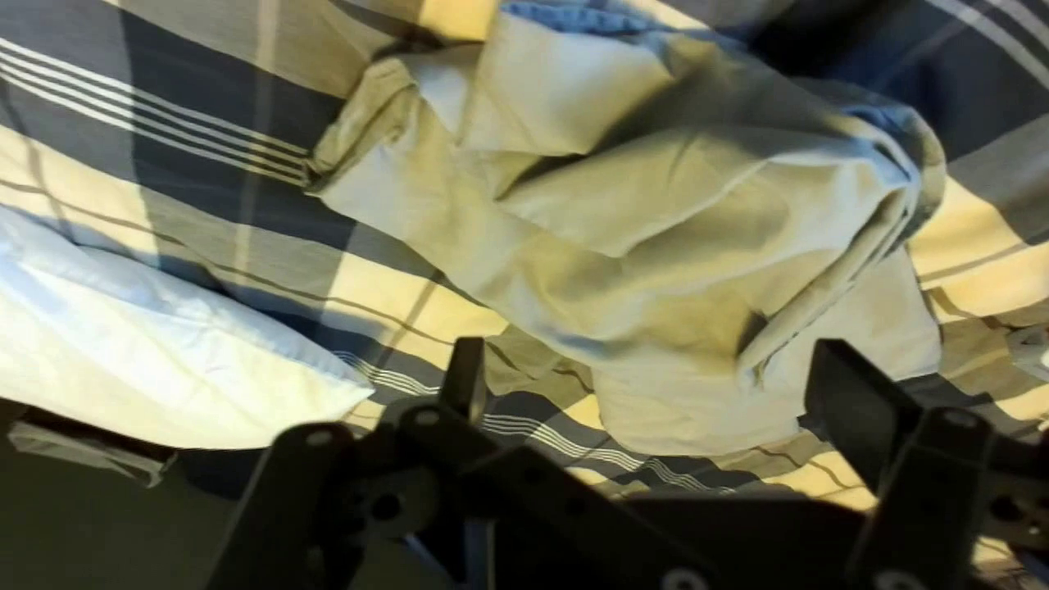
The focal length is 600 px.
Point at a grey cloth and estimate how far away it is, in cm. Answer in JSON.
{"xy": [657, 195], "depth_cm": 32.7}
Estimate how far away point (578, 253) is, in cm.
44.5
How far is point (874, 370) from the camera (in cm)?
13.7
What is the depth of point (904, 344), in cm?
45.7
